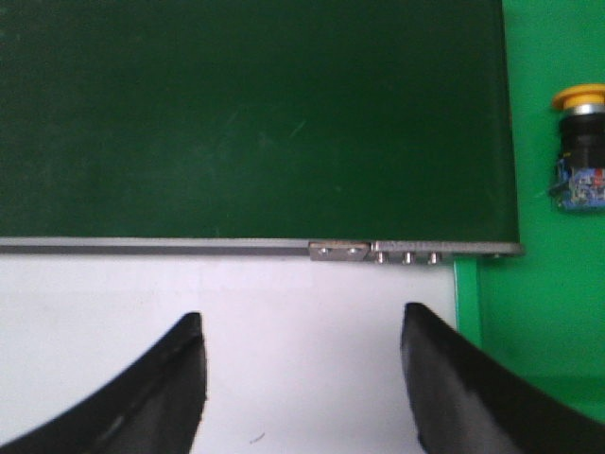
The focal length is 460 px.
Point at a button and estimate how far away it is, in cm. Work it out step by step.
Position in the image: (577, 150)
Opposite edges: (576, 86), (576, 211)
Apparent span = 211 - 86 = 125 px
Physical span: about 7.7 cm
Depth = focal length * physical span / apparent span = 460 * 7.7 / 125 = 28.3 cm
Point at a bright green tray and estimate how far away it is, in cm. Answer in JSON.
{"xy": [544, 322], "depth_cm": 27.2}
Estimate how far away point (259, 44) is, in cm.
28.0
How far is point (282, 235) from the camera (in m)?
0.251
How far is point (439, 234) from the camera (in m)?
0.246
